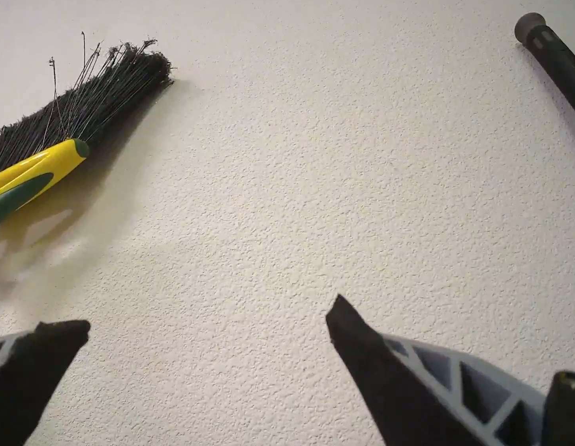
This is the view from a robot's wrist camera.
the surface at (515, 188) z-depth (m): 0.373
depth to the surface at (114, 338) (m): 0.349
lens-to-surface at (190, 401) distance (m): 0.312
